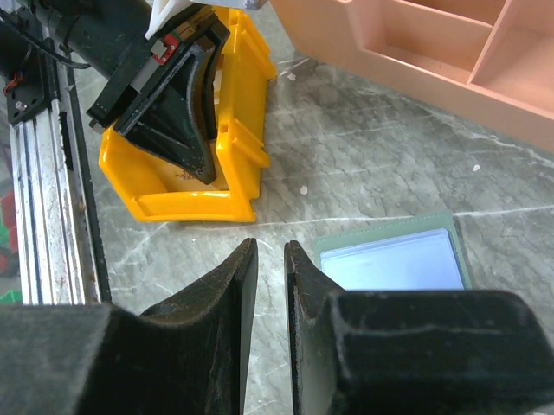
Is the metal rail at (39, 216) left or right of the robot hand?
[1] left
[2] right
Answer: [1]
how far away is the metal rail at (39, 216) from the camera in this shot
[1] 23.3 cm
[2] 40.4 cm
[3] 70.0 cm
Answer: [2]
